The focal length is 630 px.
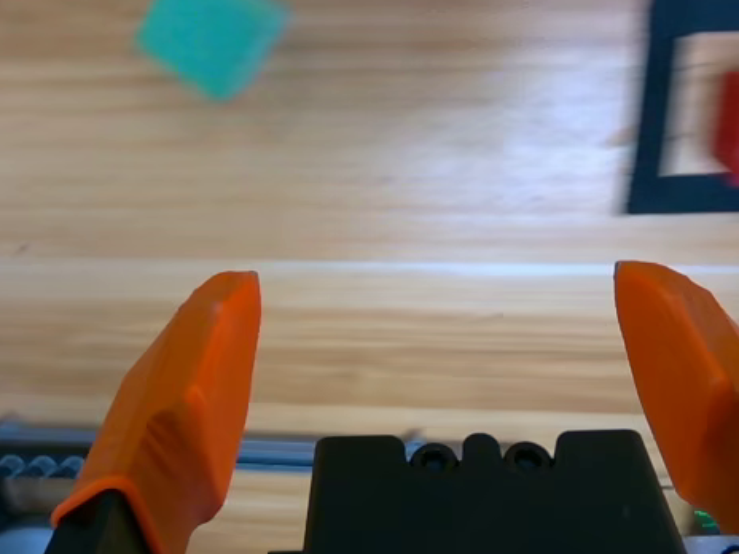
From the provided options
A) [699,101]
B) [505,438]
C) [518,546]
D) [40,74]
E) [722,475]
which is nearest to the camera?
[518,546]

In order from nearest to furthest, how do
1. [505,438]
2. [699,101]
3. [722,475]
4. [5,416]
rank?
[722,475] < [699,101] < [505,438] < [5,416]

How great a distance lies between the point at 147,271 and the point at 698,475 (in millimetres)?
300

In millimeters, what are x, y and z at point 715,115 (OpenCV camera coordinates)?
(154, -72, 268)

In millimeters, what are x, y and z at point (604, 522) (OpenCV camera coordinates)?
(24, 26, 65)

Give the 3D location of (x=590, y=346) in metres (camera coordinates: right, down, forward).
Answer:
(0.117, 0.037, 0.328)

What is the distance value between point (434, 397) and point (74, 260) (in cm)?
21.1

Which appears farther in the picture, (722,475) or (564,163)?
(564,163)

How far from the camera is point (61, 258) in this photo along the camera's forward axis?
1.138 ft

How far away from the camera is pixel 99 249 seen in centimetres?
34.1

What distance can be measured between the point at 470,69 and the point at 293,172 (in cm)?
9.8

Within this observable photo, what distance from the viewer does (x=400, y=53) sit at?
0.905ft

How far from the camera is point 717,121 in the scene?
0.27m

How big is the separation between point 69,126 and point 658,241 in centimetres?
29.5

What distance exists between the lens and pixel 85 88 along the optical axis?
0.992 ft

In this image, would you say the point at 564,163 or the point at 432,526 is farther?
the point at 564,163

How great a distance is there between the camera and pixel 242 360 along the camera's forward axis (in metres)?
0.13

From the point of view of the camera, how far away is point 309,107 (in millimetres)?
292

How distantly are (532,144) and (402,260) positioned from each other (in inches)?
3.41

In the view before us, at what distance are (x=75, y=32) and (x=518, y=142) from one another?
0.21m

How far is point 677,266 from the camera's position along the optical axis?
30.2 cm

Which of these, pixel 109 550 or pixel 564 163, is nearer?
pixel 109 550

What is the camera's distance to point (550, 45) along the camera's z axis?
0.27 meters
